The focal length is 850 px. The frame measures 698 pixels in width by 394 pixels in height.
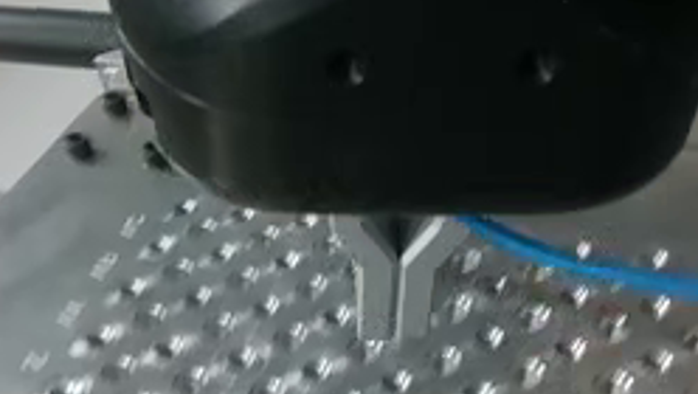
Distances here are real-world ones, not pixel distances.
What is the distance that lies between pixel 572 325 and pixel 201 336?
9.6 cm

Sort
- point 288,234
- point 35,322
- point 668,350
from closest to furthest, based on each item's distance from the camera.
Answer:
point 668,350
point 35,322
point 288,234

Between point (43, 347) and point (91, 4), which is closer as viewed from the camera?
point (43, 347)

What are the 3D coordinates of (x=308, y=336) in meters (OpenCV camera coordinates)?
(-0.011, 0.036, 0.220)

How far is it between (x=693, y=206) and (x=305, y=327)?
4.81 inches

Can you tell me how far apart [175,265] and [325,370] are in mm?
63

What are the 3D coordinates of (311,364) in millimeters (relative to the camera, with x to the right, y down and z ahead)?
(-10, 42, 211)

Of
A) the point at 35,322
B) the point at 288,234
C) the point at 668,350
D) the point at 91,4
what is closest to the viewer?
the point at 668,350

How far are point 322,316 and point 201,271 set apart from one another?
0.136ft

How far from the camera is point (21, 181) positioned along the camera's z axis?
0.946 feet

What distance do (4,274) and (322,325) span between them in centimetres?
9.8

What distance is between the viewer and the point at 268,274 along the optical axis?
0.792 feet

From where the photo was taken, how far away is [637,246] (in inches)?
9.58

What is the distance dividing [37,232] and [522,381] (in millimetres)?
155

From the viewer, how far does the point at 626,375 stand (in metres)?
0.203

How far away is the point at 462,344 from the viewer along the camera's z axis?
0.215m

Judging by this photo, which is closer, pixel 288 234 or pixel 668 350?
pixel 668 350

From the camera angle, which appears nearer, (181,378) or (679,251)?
(181,378)

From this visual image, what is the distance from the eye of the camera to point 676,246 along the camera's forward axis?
9.55 inches

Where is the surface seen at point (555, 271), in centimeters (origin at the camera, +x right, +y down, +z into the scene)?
(5.7, 2.1, 23.5)

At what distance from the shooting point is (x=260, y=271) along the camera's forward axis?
243mm

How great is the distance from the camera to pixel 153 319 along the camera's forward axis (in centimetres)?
23.2

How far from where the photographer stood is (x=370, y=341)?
215mm
